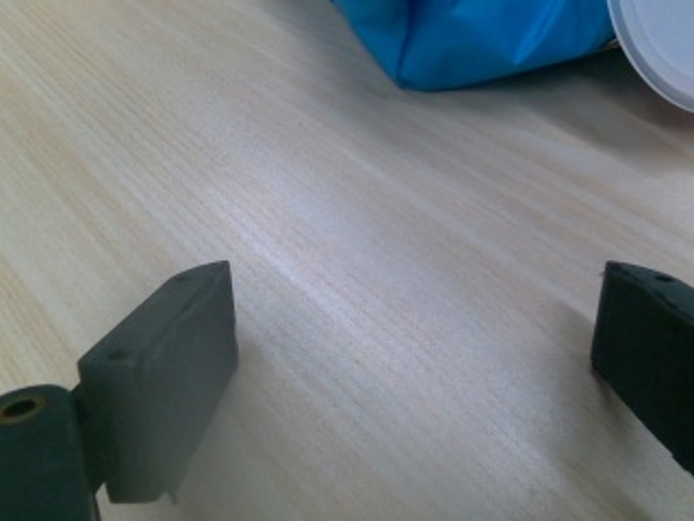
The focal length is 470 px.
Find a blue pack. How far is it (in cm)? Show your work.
Location: (445, 44)
Edge pixels: (365, 45), (606, 45)
Size in pixels = 606 - 365 = 241 px
Physical size ≈ 6.5 cm
Distance from the camera = focal length · physical size / size in pixels = 470 · 6.5 / 241 = 12.7 cm
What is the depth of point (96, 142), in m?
0.135
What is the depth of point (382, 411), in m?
0.098
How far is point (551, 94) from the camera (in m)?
0.142
